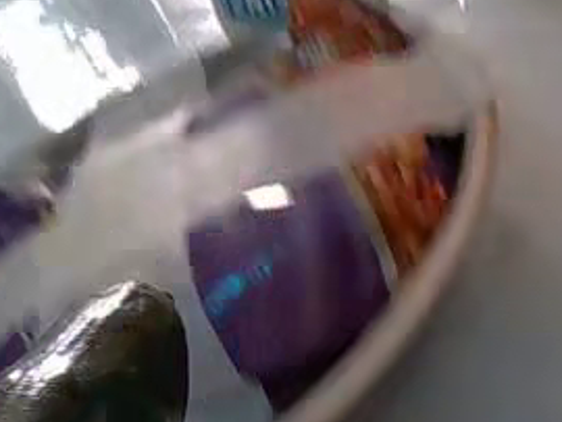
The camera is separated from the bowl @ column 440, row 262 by 5 in.
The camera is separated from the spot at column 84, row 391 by 3 in.
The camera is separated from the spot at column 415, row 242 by 5 in.
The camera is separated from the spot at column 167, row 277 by 5 in.
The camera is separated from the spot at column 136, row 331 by 4 in.
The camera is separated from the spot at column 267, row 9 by 10 in.
